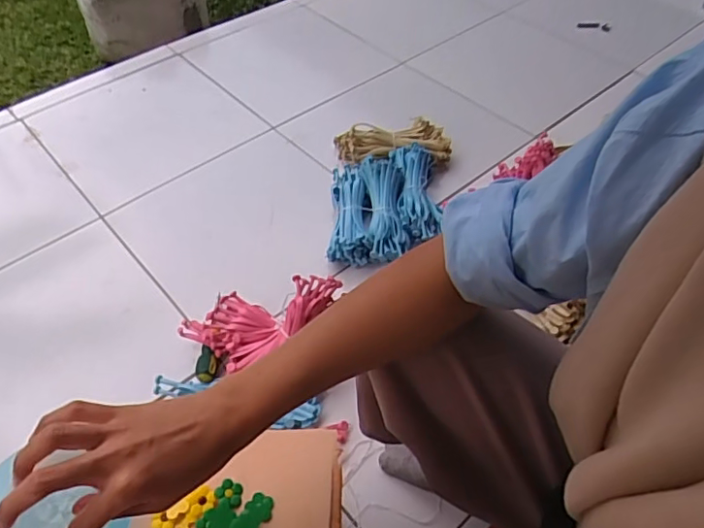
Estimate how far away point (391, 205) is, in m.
0.939
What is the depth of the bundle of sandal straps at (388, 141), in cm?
107.7
